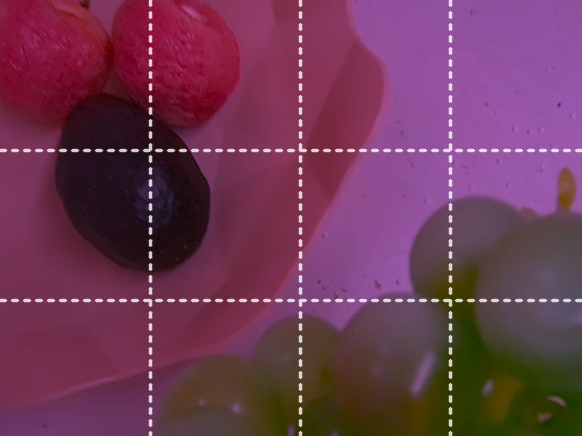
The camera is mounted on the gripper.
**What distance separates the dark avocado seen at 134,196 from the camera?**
approximately 24.2 cm

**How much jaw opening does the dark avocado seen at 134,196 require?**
approximately 7.7 cm

